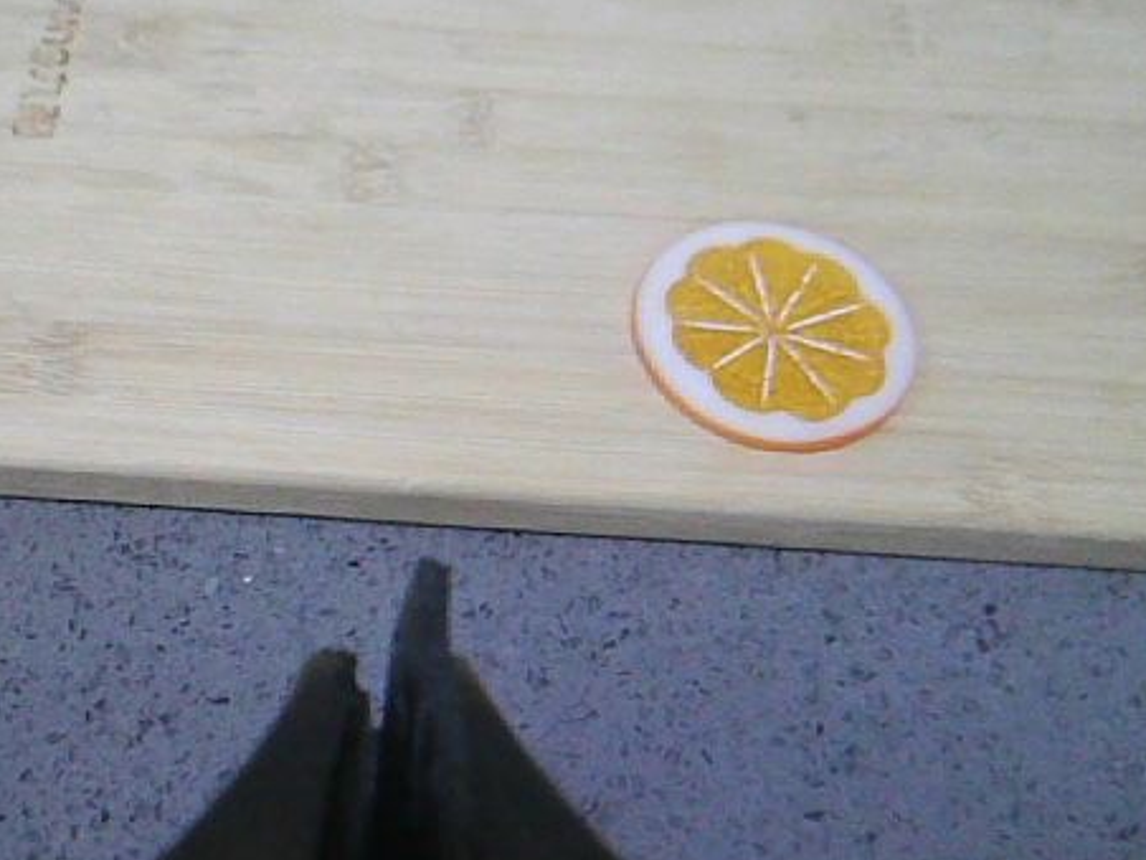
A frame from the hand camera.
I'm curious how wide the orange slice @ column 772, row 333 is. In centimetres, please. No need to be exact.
6 cm

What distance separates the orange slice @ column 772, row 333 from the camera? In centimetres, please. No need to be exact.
26 cm

